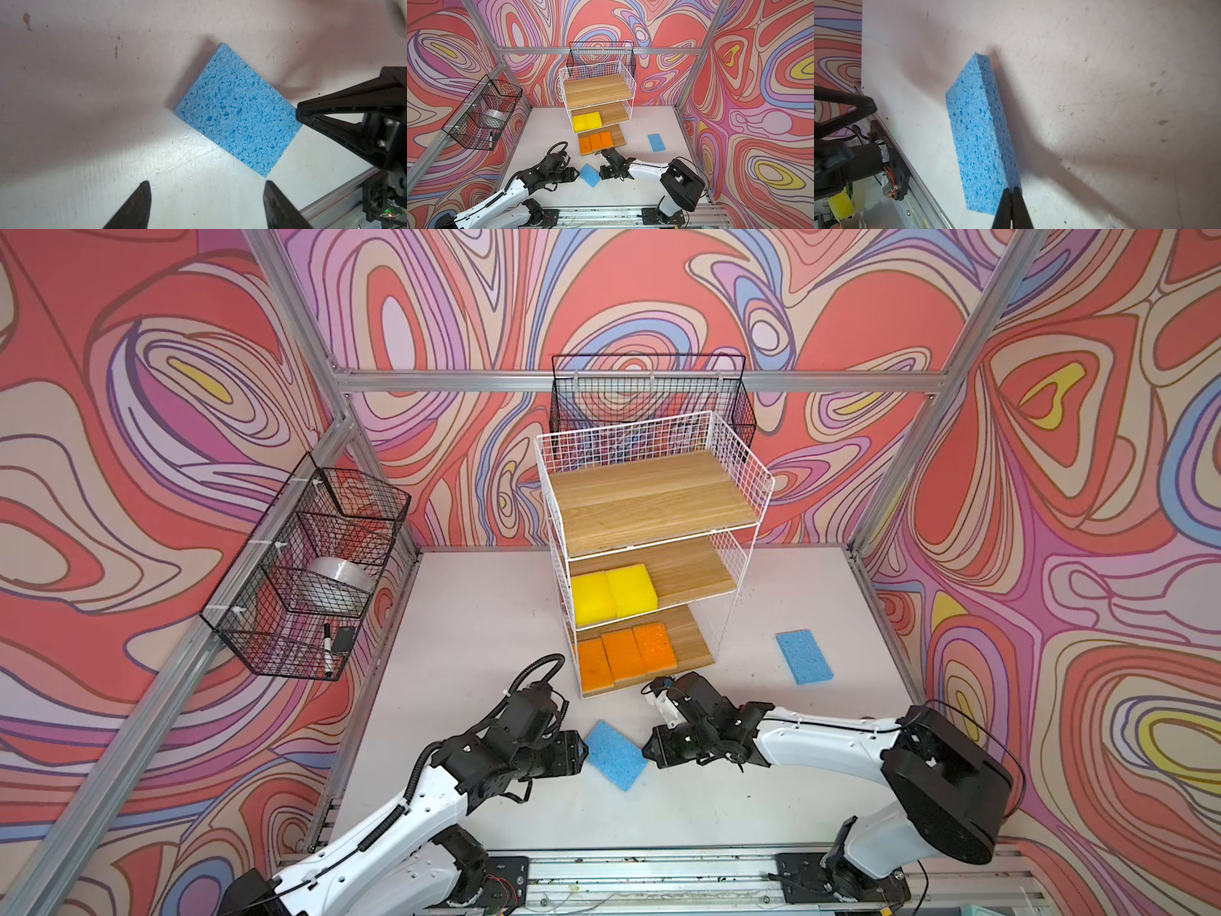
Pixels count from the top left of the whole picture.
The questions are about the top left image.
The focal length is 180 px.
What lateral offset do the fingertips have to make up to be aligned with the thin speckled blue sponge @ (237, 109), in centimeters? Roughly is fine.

3 centimeters to the right

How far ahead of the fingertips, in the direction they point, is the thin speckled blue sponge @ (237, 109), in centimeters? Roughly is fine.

~9 centimeters

